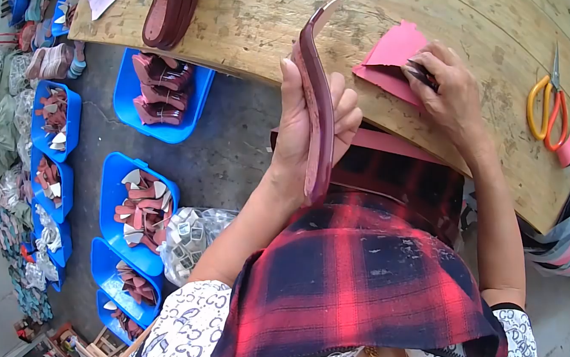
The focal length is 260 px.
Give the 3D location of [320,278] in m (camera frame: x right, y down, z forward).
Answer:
(0.028, 0.074, 0.185)

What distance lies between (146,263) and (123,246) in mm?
186

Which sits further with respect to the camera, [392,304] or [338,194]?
[338,194]

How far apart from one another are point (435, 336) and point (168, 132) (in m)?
1.087

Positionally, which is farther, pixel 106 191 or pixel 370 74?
pixel 106 191

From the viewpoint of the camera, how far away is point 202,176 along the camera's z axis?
3.854 ft

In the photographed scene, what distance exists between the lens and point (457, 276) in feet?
0.600

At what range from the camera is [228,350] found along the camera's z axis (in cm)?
14.1

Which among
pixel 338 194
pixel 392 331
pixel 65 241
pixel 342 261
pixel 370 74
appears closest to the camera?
pixel 392 331

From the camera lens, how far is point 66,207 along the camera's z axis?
134.5 centimetres

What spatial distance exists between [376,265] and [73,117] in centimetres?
169.5

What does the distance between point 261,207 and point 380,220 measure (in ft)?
0.510

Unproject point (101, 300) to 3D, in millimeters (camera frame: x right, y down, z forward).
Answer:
(-1428, 936, 1506)

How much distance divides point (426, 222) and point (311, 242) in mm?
278

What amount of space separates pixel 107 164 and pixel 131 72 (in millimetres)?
488

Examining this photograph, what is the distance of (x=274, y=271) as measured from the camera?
20.3 centimetres

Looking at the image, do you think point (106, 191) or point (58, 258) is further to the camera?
point (58, 258)

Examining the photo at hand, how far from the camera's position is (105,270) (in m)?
1.421

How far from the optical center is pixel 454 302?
136 mm

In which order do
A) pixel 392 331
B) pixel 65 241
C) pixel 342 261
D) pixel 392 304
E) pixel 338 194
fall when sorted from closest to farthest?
pixel 392 331 < pixel 392 304 < pixel 342 261 < pixel 338 194 < pixel 65 241

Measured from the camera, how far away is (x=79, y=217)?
148.2cm

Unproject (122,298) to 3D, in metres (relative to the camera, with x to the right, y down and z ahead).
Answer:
(-1.155, 0.844, 1.458)

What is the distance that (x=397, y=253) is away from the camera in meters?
0.188
